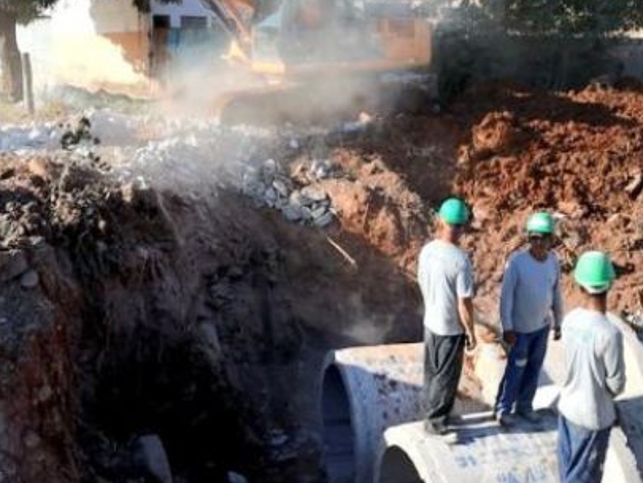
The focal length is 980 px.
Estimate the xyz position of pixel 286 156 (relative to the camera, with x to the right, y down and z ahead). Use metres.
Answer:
(-0.40, -0.99, 11.33)

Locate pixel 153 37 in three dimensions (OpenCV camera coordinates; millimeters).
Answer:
(-3535, -4299, 20688)

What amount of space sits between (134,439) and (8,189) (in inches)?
96.1

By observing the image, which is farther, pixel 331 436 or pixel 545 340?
pixel 331 436

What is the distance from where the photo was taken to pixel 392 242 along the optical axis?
10.4 meters

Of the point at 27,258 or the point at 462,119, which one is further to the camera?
the point at 462,119

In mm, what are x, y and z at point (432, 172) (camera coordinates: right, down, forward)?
(1347, -836, 11741)

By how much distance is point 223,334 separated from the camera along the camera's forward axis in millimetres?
9267

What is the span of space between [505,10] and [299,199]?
33.2 feet

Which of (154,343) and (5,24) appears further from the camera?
(5,24)

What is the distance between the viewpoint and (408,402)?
7413 mm

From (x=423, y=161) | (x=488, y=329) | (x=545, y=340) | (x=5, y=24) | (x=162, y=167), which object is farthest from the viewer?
(x=5, y=24)

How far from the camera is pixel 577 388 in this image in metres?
4.84

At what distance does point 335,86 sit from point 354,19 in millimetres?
1030

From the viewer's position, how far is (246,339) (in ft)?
31.0

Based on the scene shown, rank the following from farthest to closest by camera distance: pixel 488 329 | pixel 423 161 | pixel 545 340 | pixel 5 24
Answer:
pixel 5 24
pixel 423 161
pixel 488 329
pixel 545 340

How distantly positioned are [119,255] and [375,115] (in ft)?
19.3

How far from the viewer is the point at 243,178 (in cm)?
1062

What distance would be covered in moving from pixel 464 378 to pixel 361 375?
3.48 ft

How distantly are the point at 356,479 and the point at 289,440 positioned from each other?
153cm

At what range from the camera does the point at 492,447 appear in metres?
6.00

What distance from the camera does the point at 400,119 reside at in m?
13.0

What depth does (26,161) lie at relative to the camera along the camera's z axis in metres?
9.62
